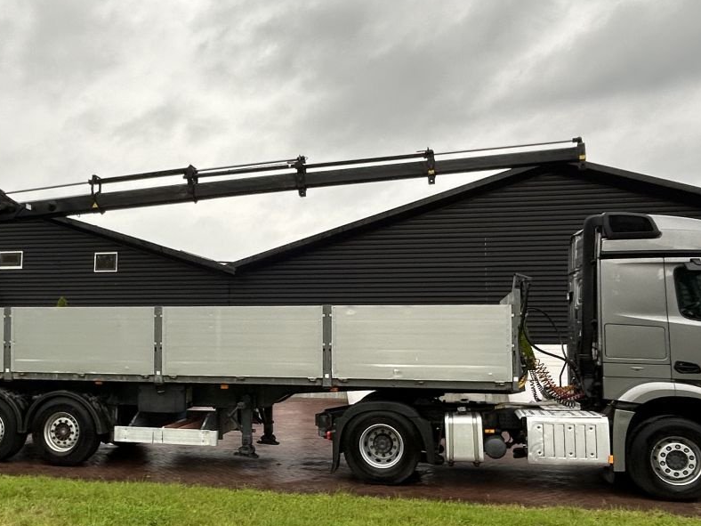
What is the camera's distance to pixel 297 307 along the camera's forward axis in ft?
29.6

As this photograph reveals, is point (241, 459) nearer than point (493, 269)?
Yes

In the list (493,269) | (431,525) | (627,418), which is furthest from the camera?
(493,269)

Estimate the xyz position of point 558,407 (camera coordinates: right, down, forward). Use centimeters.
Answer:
(291, 205, 954)

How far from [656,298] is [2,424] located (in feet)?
31.3

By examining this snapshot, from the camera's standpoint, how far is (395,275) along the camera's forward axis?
22.0 metres

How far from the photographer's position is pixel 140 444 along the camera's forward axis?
11.7 metres

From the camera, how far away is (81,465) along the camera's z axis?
9639 millimetres

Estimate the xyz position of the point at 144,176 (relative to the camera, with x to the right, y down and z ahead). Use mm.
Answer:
(-3764, -1571, 11724)

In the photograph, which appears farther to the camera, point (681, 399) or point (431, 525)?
point (681, 399)

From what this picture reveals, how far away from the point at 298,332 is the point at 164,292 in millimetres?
15526

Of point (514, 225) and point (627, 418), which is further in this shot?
point (514, 225)

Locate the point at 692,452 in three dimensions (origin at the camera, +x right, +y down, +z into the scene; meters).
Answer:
(4.17, 2.34, 8.43)

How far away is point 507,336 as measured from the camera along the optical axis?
872 centimetres

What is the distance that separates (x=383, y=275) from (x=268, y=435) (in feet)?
39.9

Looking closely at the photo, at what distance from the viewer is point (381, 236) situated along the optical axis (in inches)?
877

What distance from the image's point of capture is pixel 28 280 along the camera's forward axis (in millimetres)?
23603

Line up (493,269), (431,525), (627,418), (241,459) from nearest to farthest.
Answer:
(431,525), (627,418), (241,459), (493,269)

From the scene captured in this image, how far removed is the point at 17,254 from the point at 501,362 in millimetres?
21033

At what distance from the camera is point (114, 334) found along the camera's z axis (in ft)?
31.3

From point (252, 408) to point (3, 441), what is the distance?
12.9 ft

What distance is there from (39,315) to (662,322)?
8.75 metres

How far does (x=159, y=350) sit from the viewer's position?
945cm
